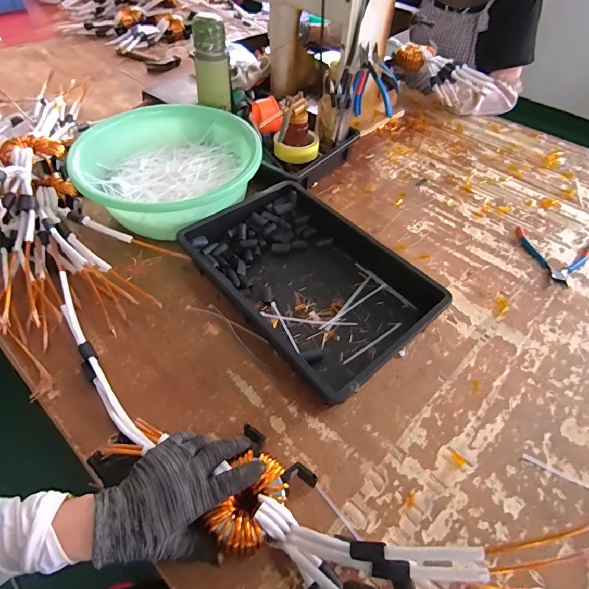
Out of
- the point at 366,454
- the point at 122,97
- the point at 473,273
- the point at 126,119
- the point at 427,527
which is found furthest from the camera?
the point at 122,97

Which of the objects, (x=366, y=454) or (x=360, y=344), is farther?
(x=360, y=344)

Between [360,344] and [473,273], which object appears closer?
[360,344]

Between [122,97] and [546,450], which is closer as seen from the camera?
[546,450]

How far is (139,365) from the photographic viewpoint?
0.52 meters

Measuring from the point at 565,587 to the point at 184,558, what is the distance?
384mm

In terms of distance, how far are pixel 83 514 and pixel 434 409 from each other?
0.41 m

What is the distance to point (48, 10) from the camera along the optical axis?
1.39m

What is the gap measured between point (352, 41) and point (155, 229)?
55.7 cm

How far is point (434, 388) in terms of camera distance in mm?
514

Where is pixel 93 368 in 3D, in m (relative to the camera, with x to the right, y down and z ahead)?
(-0.261, 0.096, 0.495)

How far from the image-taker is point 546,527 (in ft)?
1.34

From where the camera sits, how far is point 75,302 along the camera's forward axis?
0.57 metres

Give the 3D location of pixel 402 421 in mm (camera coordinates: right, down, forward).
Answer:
(140, 163, 483)

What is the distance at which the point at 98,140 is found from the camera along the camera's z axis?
0.69m

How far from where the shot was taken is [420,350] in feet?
1.80

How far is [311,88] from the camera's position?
3.458 feet

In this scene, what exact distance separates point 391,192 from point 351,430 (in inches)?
20.52

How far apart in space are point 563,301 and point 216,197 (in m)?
0.59

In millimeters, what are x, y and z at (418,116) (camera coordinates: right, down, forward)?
(343, -491, 1008)

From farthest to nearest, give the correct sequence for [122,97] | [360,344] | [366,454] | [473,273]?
[122,97]
[473,273]
[360,344]
[366,454]

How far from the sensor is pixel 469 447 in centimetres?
46.3

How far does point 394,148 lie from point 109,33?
41.58 inches
